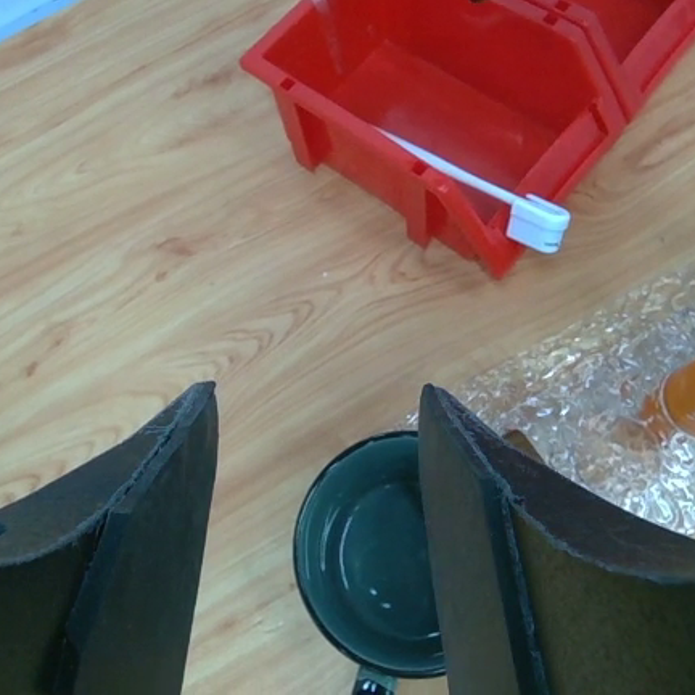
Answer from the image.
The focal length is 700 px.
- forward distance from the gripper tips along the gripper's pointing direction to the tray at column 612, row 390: 11.8 cm
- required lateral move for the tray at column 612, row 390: Right
